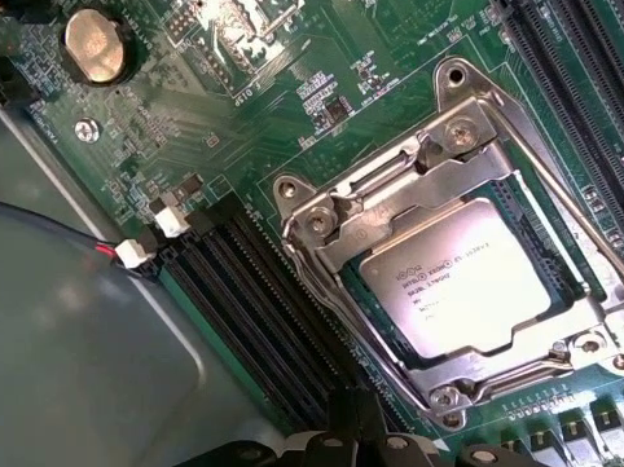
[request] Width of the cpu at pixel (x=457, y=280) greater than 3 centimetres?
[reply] yes
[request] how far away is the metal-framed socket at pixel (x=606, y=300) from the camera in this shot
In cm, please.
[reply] about 14.0 centimetres
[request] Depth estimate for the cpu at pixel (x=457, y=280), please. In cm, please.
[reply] about 14.4 centimetres
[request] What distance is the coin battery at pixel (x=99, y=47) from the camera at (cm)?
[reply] about 14.8 centimetres
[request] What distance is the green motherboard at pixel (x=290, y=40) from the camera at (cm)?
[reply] about 13.7 centimetres
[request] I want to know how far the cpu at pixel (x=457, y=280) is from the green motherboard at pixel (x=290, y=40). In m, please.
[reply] about 0.080 metres
